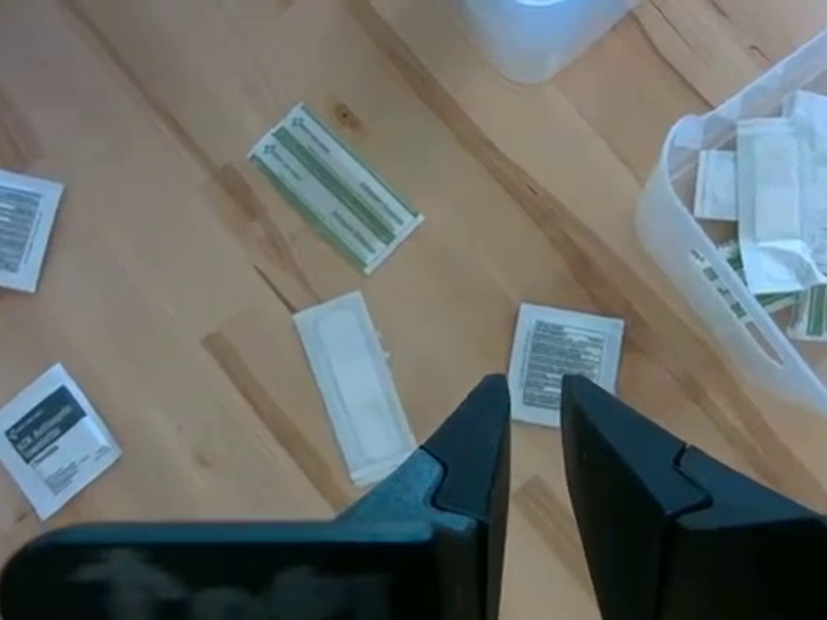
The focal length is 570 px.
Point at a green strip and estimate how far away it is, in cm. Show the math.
Position in the image: (284, 138)
Opposite edges: (276, 129), (391, 240)
Apparent size = sqrt((391 - 276)**2 + (240 - 129)**2) = 160 px
Actual size ~ 8.3 cm
Depth = focal length * actual size / apparent size = 570 * 8.3 / 160 = 29.6 cm
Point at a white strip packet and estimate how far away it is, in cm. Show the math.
Position in the image: (346, 356)
Opposite edges: (323, 402), (391, 377)
Apparent size = sqrt((391 - 323)**2 + (402 - 377)**2) = 72 px
Actual size ~ 3.5 cm
Depth = focal length * actual size / apparent size = 570 * 3.5 / 72 = 27.7 cm
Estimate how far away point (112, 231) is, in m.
0.282
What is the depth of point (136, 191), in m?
0.284
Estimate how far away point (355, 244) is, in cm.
28.0
